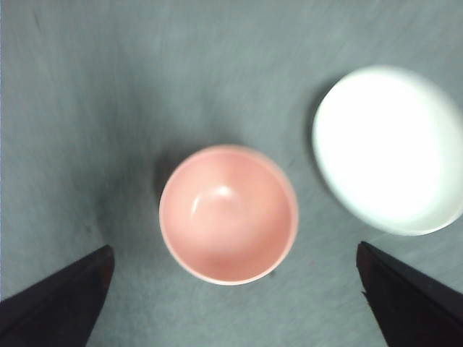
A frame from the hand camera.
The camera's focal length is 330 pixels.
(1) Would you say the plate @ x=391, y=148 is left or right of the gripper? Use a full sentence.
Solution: To center on the plate, the arm must translate right.
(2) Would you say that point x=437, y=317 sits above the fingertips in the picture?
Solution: No.
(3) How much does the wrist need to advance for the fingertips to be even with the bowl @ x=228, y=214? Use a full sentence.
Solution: The remaining forward travel before the fingers are even with the bowl is 0.201 m.
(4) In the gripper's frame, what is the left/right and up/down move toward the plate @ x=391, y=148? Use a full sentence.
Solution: The alignment correction needed for the plate @ x=391, y=148 in the gripper's frame is 0.186 m right and 0.041 m down.
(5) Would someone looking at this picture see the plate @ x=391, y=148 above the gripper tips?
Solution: Yes.
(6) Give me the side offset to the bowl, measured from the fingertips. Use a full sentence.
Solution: To line the gripper up with the bowl, it needs to move 0.009 m left.
